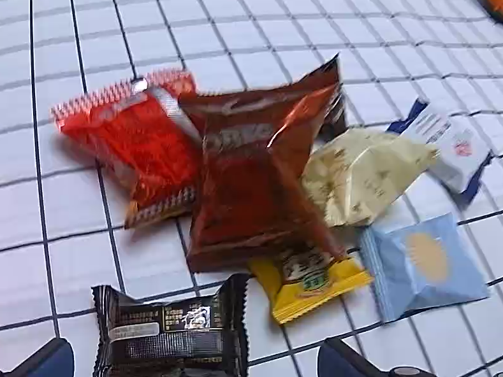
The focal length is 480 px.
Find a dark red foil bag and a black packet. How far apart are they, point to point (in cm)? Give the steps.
Dark red foil bag: at (251, 171), depth ≈ 21.5 cm
Black packet: at (169, 335), depth ≈ 21.1 cm
Difference in the image plane ≈ 8.2 cm
Depth difference = 21.5 − 21.1 = 0.4 cm
Straight-line distance = √(difference in the image plane² + depth difference²) = √(8.2² + 0.4²) = 8.2 cm
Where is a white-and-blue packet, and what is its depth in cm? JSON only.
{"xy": [452, 148], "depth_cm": 30.3}
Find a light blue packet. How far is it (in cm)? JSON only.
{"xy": [424, 267], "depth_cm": 25.0}
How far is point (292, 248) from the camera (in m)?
0.242
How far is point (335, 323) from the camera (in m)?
0.249
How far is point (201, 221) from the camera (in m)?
0.242
